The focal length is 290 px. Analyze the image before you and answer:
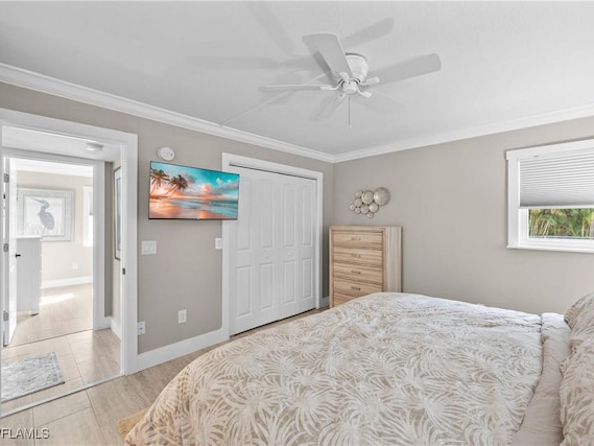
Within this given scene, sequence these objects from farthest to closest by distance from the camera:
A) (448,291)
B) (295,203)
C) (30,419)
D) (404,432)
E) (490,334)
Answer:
(295,203) > (448,291) > (30,419) > (490,334) > (404,432)

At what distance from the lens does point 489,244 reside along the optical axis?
298 cm

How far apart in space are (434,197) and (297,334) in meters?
2.60

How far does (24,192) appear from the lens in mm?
5645

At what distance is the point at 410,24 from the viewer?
1487 mm

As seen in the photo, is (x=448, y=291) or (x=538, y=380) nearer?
(x=538, y=380)

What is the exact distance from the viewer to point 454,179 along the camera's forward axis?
3.22m

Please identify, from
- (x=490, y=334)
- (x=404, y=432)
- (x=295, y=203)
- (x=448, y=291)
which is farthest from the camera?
(x=295, y=203)

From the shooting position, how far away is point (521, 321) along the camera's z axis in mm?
1738

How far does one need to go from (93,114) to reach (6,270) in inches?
73.2

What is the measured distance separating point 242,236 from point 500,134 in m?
3.00

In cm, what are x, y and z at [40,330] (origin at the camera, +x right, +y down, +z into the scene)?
(-303, 127, 362)

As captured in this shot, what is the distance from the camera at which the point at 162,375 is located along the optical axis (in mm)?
2610

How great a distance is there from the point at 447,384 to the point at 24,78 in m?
3.10

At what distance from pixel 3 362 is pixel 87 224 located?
4043 mm

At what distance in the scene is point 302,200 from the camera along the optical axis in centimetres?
418

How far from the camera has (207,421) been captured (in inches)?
41.3

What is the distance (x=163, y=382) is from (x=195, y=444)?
5.51 ft

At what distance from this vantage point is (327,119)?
291 centimetres

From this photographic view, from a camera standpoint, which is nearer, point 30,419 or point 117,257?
point 30,419

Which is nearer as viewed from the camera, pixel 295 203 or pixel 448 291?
pixel 448 291

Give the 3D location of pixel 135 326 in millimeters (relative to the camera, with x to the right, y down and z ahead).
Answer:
(-1414, 908, 2642)

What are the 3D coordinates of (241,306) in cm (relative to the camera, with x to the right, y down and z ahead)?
(-65, 100, 354)
